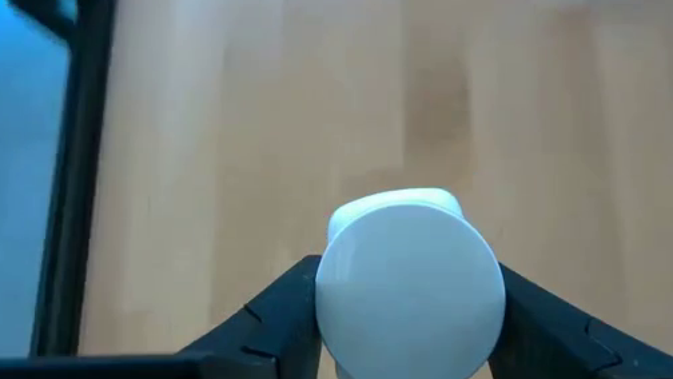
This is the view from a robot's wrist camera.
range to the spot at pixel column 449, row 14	332 mm
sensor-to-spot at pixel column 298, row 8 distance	359 mm
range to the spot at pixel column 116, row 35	396 mm
